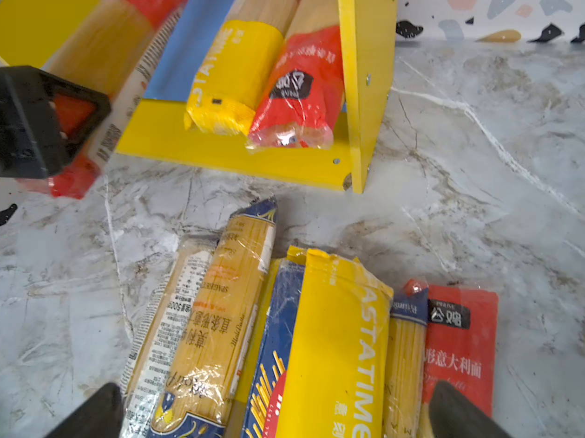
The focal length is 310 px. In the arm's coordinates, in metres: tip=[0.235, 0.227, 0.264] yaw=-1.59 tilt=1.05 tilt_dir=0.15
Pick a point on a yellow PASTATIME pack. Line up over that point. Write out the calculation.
Yellow PASTATIME pack: at (331, 409)
Going straight down, the gripper lands at: (337, 414)
Offset right in the image ≈ -0.004 m
Offset up in the image ≈ 0.003 m
Image right, in the arm's axes = (cos(yaw), sin(yaw)) = (cos(-1.59), sin(-1.59)) = (-0.019, -1.000)
Image up, in the arm's axes = (-sin(yaw), cos(yaw)) = (1.000, -0.019)
Move = offset right × image right + offset up × image up = -0.004 × (-0.019, -1.000) + 0.003 × (1.000, -0.019) = (0.003, 0.004) m
Target = tip + move = (0.235, 0.227) + (0.003, 0.004) = (0.238, 0.231) m
Distance to move = √(0.003² + 0.004²) = 0.005 m
Lined up before moving (within 0.02 m)? 0.005 < 0.02, so yes
